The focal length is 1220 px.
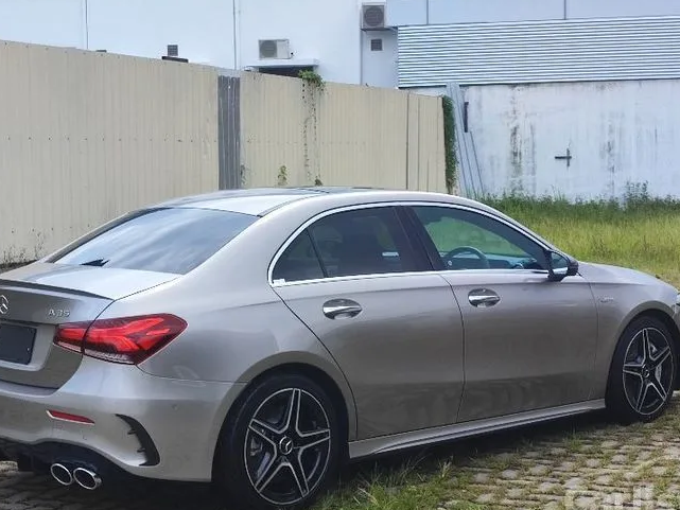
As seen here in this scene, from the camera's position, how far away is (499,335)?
21.6 feet

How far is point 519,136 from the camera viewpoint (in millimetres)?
29507

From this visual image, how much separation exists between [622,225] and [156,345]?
20091 mm

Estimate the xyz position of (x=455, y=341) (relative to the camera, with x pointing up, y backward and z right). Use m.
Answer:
(-0.45, -6.34, 0.60)

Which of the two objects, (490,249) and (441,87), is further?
(441,87)

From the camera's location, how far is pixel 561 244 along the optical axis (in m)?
20.4

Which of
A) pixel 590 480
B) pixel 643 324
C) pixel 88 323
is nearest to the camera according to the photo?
pixel 88 323

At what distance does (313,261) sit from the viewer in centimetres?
601

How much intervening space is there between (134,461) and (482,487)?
75.2 inches

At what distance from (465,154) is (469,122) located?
98 cm

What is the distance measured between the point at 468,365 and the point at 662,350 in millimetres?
1810

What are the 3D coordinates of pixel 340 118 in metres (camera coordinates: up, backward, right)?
(2.29, -20.47, 0.00)

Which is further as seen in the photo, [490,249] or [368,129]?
[368,129]

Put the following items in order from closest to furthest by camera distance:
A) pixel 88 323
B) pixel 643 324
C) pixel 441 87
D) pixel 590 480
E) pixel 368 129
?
1. pixel 88 323
2. pixel 590 480
3. pixel 643 324
4. pixel 368 129
5. pixel 441 87

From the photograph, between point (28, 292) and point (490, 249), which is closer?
point (28, 292)

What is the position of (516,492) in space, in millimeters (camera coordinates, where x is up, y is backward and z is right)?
(-1184, -6091, 877)

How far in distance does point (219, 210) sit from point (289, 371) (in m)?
1.11

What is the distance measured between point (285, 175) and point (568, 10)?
1366cm

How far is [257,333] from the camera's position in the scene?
5473 millimetres

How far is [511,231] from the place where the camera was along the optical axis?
7.07 meters

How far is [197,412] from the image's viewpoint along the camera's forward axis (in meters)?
5.26

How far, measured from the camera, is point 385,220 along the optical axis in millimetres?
6474

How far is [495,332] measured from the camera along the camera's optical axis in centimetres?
656
